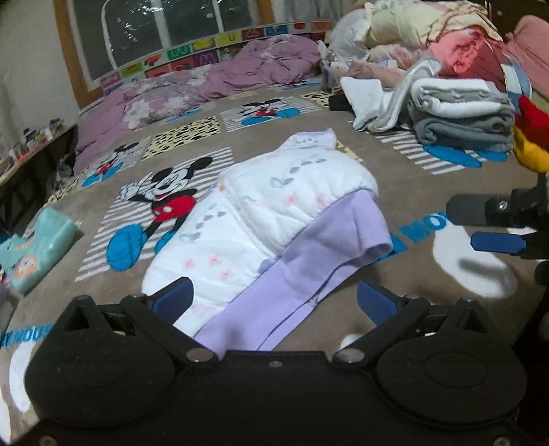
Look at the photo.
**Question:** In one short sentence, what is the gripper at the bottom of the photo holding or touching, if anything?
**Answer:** The gripper does not appear to be holding anything.

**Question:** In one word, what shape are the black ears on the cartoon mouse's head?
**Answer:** Round

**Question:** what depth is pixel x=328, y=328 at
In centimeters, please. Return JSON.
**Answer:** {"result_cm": 20.7}

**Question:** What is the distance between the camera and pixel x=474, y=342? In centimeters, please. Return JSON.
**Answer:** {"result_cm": 5.2}

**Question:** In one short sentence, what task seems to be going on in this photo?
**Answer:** Laundry seems to be getting folded on a bed.

